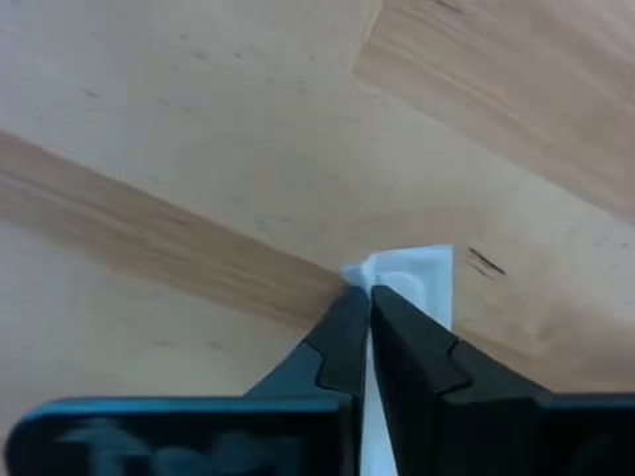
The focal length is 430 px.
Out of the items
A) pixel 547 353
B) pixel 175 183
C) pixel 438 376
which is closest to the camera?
pixel 438 376

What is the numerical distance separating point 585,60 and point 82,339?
130mm

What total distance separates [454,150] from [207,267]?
6.2cm

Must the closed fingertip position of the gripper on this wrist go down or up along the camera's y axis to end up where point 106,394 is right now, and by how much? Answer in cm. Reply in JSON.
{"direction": "down", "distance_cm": 1.8}

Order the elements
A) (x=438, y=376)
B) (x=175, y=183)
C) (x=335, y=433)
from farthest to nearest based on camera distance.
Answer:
(x=175, y=183) > (x=438, y=376) > (x=335, y=433)

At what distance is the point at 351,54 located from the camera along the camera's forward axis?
89 mm

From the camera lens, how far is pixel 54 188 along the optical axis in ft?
0.290

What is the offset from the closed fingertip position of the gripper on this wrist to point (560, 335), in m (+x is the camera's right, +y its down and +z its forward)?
(0.050, 0.008, 0.003)

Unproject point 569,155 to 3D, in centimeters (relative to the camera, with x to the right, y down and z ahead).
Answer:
(6.1, -2.0, 10.0)

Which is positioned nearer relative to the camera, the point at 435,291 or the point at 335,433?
the point at 335,433

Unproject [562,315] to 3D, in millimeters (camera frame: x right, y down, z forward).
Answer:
(65, 21, 111)

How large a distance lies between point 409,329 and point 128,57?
0.075 meters

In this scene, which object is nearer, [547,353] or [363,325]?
[363,325]

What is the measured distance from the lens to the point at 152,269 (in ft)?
0.311

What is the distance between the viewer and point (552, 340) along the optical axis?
11.2 cm

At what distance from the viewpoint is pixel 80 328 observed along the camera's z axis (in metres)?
0.096

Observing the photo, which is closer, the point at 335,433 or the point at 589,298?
the point at 335,433

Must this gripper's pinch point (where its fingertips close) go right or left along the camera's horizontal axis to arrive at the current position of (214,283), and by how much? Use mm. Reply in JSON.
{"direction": "left", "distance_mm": 38}

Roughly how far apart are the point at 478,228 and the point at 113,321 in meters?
0.086

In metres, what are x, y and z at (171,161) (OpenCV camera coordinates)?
(-0.030, -0.016, 0.090)

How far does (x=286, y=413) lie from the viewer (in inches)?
1.32

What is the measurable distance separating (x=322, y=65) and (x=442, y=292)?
0.060m

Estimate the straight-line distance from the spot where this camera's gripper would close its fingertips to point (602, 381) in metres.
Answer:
0.070

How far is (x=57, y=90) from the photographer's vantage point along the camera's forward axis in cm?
8.4

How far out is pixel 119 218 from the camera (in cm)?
9.1

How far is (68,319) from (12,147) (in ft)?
0.121

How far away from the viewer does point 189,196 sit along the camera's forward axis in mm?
92
